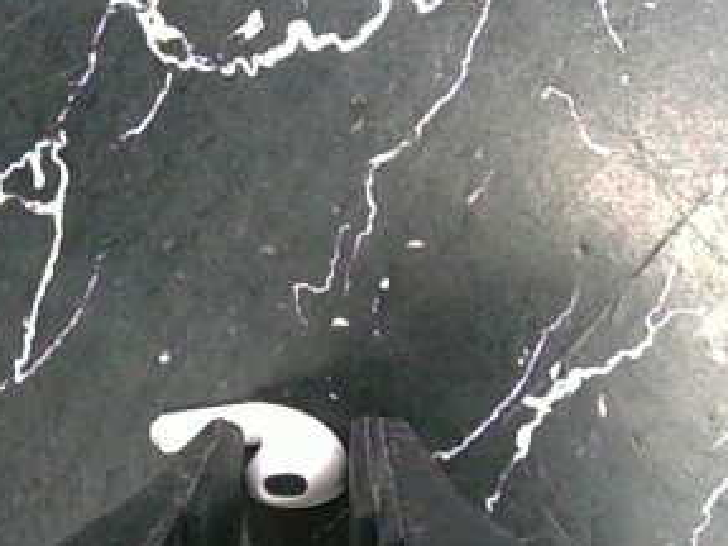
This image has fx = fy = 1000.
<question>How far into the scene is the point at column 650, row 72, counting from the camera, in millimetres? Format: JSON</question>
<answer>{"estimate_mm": 146}</answer>
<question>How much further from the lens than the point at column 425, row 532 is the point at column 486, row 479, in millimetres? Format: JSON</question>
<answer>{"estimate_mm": 55}</answer>
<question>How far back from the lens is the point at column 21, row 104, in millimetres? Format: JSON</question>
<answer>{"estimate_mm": 166}</answer>
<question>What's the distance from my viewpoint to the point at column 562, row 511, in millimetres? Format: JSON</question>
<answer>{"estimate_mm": 147}</answer>
